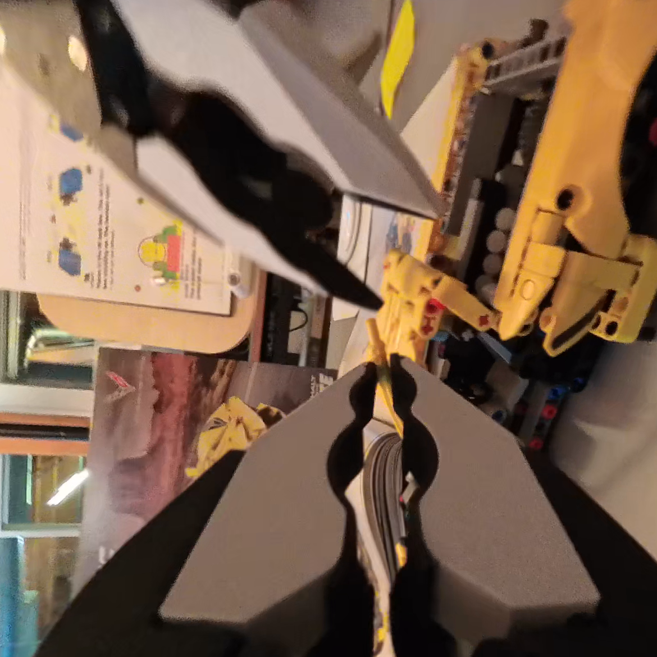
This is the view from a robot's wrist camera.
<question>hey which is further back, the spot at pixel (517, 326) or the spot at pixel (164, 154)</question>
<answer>the spot at pixel (164, 154)</answer>
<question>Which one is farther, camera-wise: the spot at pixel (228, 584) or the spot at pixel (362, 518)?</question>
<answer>the spot at pixel (362, 518)</answer>
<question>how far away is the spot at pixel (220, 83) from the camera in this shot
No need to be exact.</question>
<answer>14 cm</answer>
